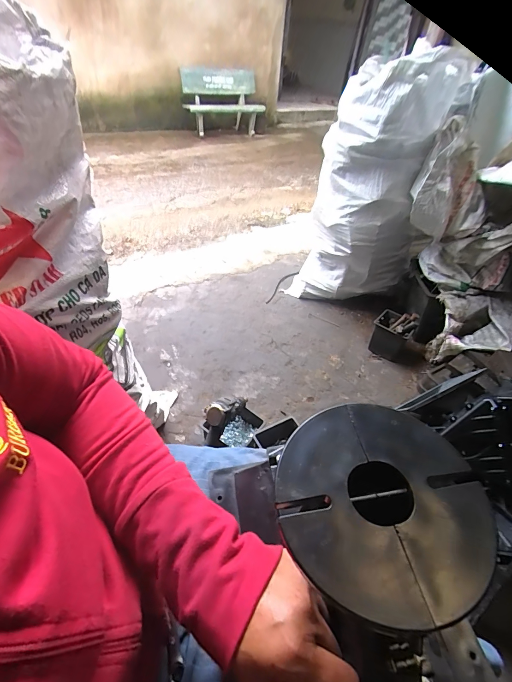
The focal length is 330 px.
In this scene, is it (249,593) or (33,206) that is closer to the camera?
(249,593)

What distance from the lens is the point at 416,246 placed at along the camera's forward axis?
5.240ft

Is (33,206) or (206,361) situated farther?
(206,361)

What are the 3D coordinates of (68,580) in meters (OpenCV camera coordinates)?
(-0.102, 0.130, 0.178)

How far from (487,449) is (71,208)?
0.990 m

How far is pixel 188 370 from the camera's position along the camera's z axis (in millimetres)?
1131

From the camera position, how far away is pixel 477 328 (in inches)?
46.45

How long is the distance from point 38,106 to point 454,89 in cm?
121.2

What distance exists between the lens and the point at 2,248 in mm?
409

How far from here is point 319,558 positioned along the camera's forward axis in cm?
16.6

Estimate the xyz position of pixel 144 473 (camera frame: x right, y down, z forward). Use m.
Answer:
(-0.097, 0.115, 0.283)

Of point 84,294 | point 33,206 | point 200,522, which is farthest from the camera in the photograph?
point 84,294

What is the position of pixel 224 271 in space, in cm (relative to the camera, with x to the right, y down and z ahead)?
(-16.8, -37.6, 175.7)

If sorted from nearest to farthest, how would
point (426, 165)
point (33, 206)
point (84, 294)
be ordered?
1. point (33, 206)
2. point (84, 294)
3. point (426, 165)

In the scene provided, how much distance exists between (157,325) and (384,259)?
960mm

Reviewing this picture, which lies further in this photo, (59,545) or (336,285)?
(336,285)

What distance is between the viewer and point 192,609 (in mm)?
224

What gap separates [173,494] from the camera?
0.274 metres

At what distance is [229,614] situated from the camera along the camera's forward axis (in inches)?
8.45

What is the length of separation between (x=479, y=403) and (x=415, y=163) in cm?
84.7

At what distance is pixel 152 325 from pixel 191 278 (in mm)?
401

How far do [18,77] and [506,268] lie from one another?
128.7cm

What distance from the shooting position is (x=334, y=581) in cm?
16.0
